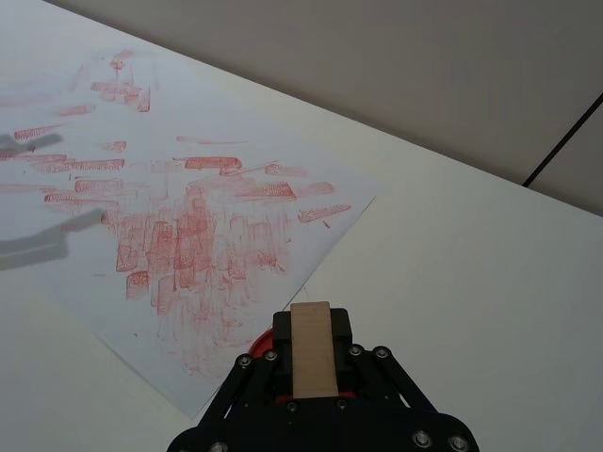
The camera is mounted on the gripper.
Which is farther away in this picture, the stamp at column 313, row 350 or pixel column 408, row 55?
Pixel column 408, row 55.
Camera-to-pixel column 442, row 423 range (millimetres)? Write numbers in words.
One hundred one millimetres.
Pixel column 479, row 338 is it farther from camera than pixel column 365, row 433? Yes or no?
Yes.
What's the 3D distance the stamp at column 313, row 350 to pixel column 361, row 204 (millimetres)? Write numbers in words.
One hundred sixty-one millimetres.
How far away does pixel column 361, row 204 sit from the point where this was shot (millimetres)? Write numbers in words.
Two hundred eighty-six millimetres.
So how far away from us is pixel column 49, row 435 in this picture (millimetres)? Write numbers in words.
One hundred seventy-one millimetres.
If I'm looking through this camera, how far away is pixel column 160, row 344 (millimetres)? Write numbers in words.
Two hundred four millimetres.
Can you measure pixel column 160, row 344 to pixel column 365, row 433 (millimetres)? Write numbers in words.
One hundred forty-two millimetres.
